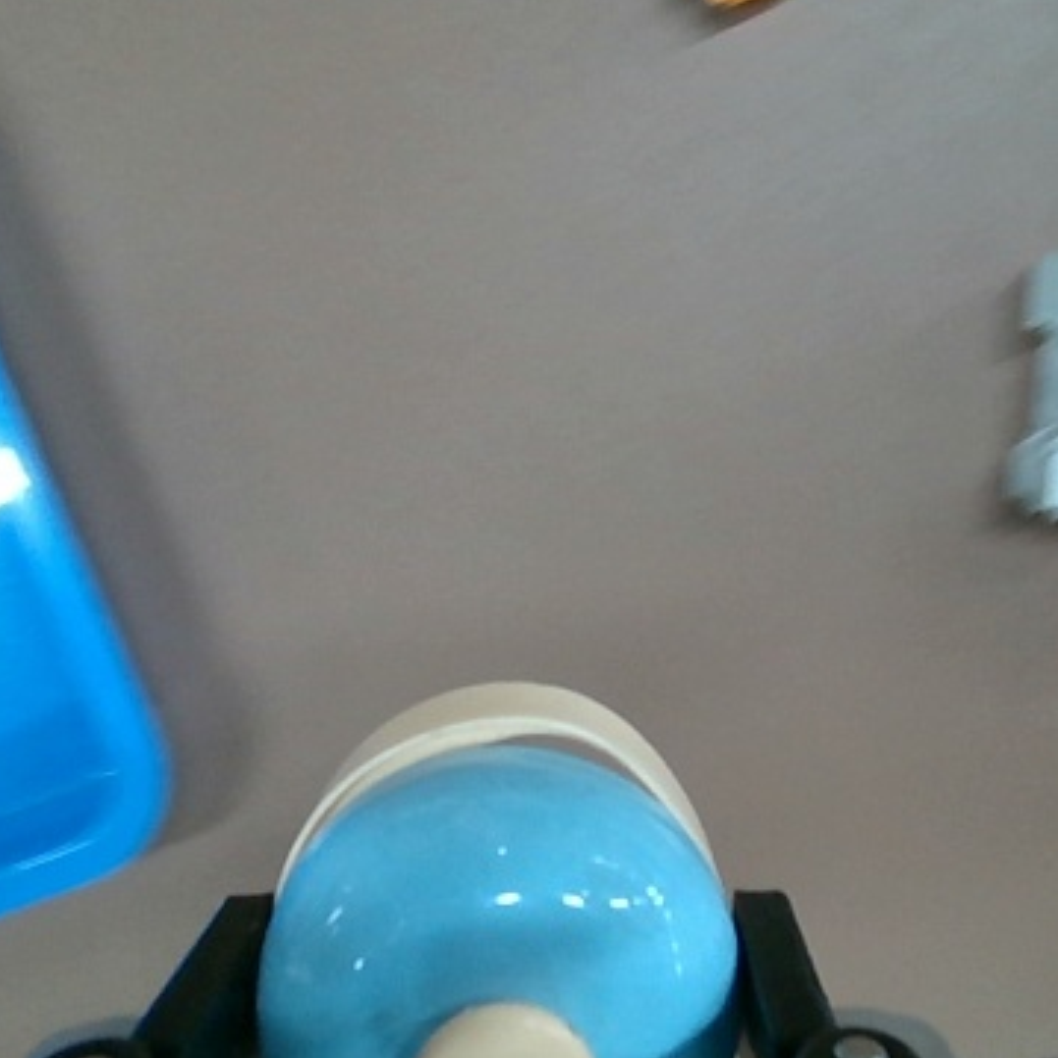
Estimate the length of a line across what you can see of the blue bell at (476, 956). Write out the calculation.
Physical span: about 5.2 cm
Edges: (263, 956), (735, 956)
Span in pixels = 735 - 263 = 472 px
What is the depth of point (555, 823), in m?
0.123
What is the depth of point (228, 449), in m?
0.358
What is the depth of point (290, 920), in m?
0.126
